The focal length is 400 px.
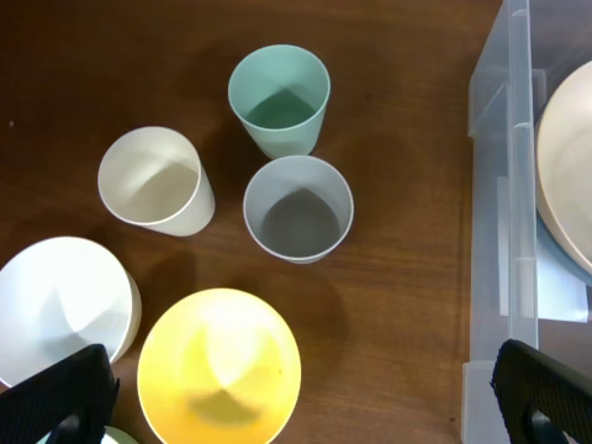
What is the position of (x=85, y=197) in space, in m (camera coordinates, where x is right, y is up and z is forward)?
(-0.202, 0.023, 0.389)

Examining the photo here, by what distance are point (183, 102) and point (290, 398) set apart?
297 millimetres

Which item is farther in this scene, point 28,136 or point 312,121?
point 28,136

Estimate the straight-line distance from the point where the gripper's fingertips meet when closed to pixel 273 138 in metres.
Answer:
0.241

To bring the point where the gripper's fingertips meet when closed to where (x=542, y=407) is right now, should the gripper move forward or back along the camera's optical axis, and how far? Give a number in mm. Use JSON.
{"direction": "back", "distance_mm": 19}

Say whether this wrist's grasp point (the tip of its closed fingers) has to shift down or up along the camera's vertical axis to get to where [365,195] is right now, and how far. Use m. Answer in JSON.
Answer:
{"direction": "up", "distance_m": 0.059}

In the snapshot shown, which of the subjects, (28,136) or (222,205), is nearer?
(222,205)

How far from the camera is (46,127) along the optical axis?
41.2 cm

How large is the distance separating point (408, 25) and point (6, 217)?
445mm

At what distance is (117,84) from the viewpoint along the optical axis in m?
0.420

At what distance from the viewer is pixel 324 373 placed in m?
0.331

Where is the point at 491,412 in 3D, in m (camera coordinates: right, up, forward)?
(0.143, -0.139, 0.285)

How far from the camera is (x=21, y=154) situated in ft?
1.333

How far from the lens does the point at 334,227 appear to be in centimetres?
35.7

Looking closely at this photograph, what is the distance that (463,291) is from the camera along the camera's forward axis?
0.342m

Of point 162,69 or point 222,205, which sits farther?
point 162,69

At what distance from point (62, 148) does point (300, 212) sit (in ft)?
0.821

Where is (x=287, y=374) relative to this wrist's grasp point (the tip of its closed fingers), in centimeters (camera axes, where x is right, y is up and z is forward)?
(-0.8, -8.4, 21.6)

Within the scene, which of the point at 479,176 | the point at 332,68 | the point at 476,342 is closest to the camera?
the point at 476,342

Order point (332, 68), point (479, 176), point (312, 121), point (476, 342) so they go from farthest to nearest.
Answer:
point (332, 68), point (479, 176), point (476, 342), point (312, 121)

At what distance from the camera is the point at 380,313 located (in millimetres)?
340

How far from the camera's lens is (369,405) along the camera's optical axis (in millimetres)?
322

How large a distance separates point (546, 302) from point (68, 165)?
0.458 meters

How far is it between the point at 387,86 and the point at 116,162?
26.1 cm

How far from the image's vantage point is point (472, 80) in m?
0.383

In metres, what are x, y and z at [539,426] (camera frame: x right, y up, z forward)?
(0.050, -0.042, 0.080)

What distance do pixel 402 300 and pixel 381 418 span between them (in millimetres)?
97
